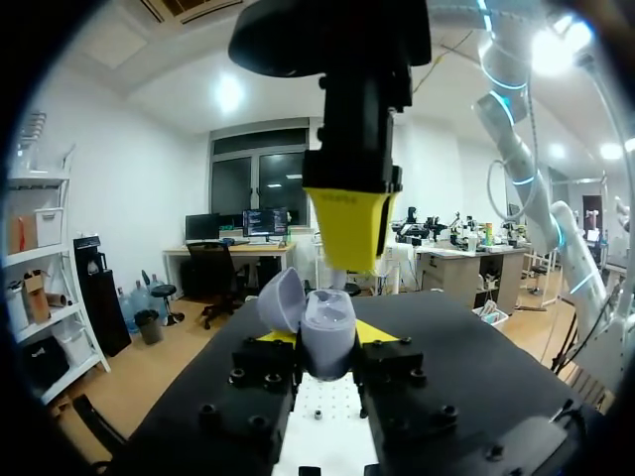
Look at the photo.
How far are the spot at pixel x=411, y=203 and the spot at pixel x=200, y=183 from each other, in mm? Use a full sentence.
The straight-line distance between the spot at pixel x=411, y=203 and the spot at pixel x=200, y=183 is 3196 mm.
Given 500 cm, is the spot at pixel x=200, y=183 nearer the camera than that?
Yes
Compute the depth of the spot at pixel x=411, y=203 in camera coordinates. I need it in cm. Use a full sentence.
Along the camera's viewing axis, the spot at pixel x=411, y=203 is 267.2 cm out.
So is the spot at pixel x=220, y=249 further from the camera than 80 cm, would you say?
Yes
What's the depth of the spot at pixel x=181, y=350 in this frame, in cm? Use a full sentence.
From the viewpoint of this photo, the spot at pixel x=181, y=350 is 126.3 cm away.
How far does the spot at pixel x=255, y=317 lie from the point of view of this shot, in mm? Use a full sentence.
The spot at pixel x=255, y=317 lies at roughly 529 mm from the camera.
